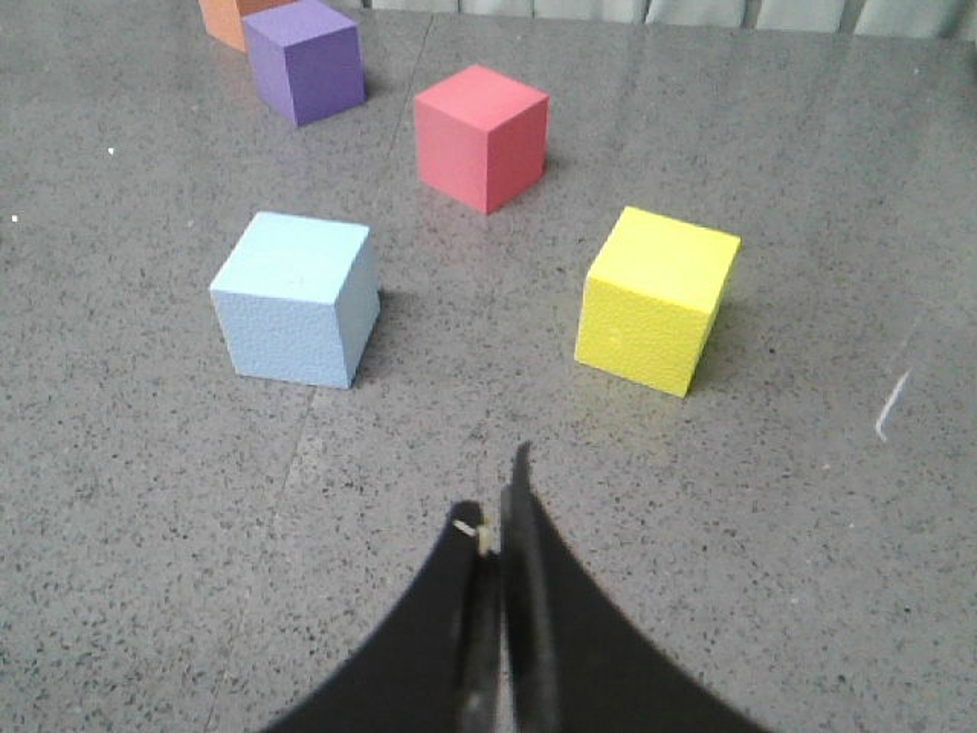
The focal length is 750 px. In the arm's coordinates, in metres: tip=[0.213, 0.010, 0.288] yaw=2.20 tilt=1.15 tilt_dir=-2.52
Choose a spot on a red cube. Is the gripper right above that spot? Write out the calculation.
Red cube: pixel (481, 136)
Spot straight below the gripper: below the image
Error right in the image ~ -0.004 m
Error up in the image ~ 0.348 m
Image right, in the arm's axes = (cos(yaw), sin(yaw)) = (cos(2.20), sin(2.20)) = (-0.589, 0.808)
Image up, in the arm's axes = (-sin(yaw), cos(yaw)) = (-0.808, -0.589)
Move = error right * image right + error up * image up = -0.004 * (-0.589, 0.808) + 0.348 * (-0.808, -0.589) = (-0.279, -0.208) m
Target = tip + move = (0.213, 0.010) + (-0.279, -0.208) = (-0.066, -0.198) m
Distance to move = sqrt((-0.279)**2 + (-0.208)**2) = 0.348 m
Lined up (within 0.02 m)? 0.348 >= 0.02, so no
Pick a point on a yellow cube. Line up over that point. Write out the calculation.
Yellow cube: pixel (657, 300)
Spot straight below the gripper: below the image
Error right in the image ~ 0.075 m
Error up in the image ~ 0.201 m
Image right, in the arm's axes = (cos(yaw), sin(yaw)) = (cos(2.20), sin(2.20)) = (-0.589, 0.808)
Image up, in the arm's axes = (-sin(yaw), cos(yaw)) = (-0.808, -0.589)
Move = error right * image right + error up * image up = 0.075 * (-0.589, 0.808) + 0.201 * (-0.808, -0.589) = (-0.207, -0.058) m
Target = tip + move = (0.213, 0.010) + (-0.207, -0.058) = (0.006, -0.048) m
Distance to move = sqrt((-0.207)**2 + (-0.058)**2) = 0.215 m
Lined up to begin with (within 0.02 m)? 0.215 >= 0.02, so no
